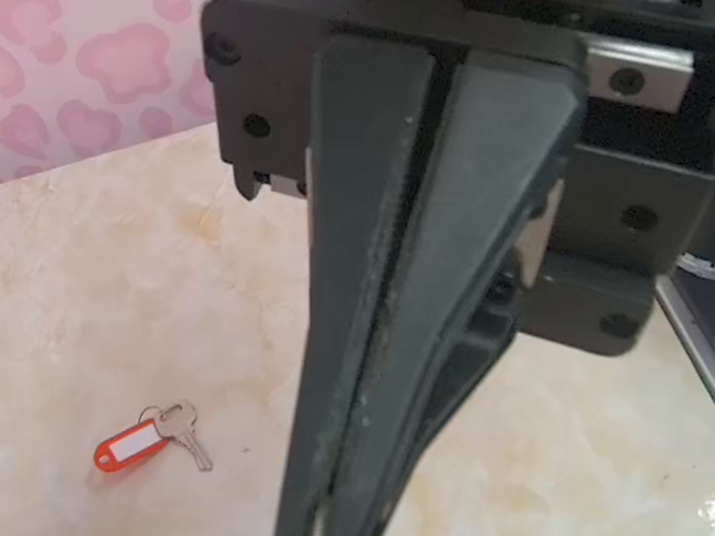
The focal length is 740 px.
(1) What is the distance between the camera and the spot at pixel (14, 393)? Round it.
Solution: 52 cm.
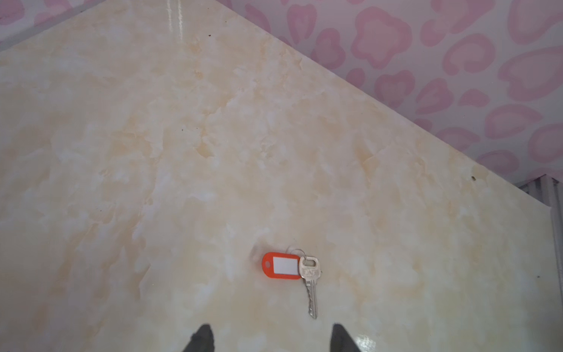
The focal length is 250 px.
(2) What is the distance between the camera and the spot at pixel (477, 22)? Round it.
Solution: 37 cm.
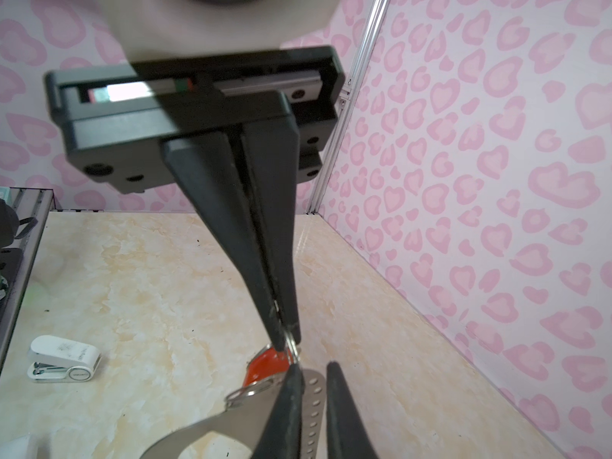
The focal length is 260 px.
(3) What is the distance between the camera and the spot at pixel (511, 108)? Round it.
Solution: 51 cm.
